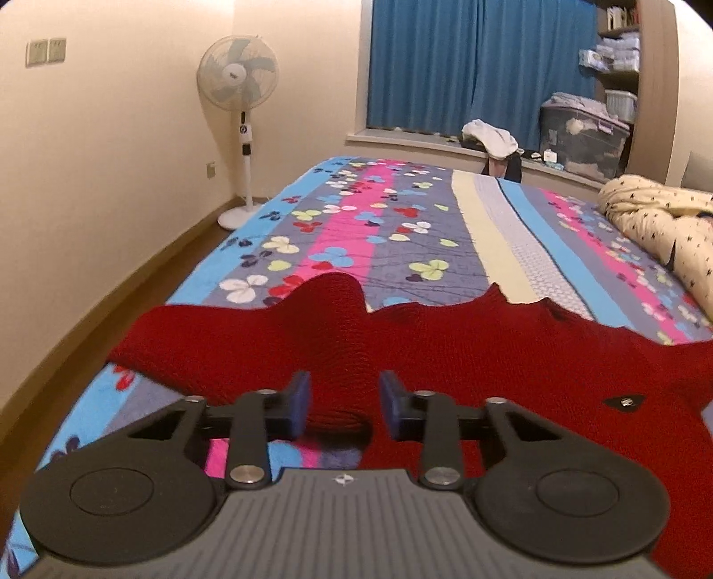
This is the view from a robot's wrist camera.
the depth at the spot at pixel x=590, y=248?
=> 0.74 meters
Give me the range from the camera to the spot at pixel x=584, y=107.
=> 1.47 meters
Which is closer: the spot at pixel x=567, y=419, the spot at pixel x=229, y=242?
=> The spot at pixel x=567, y=419
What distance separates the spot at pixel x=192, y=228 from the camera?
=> 1.66 meters
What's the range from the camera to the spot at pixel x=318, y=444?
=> 0.26 meters
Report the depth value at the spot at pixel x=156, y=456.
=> 0.06 meters
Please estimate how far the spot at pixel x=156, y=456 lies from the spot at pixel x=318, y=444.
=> 0.22 meters
